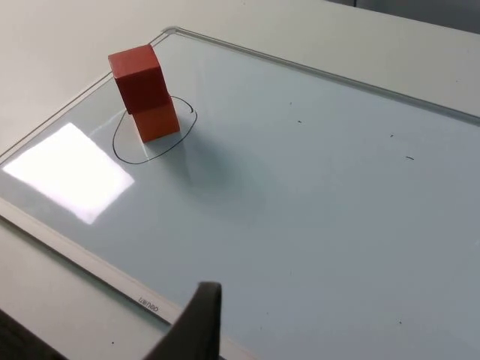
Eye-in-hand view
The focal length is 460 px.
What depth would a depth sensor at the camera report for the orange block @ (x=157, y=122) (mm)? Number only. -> 540
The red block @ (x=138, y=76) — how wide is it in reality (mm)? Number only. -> 48
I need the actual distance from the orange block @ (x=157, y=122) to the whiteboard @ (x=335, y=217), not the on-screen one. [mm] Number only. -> 236
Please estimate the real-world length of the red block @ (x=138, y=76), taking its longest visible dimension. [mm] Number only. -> 68
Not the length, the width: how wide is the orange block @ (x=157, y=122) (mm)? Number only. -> 47
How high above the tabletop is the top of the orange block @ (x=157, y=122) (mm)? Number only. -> 48
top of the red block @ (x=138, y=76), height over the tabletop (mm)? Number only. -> 107
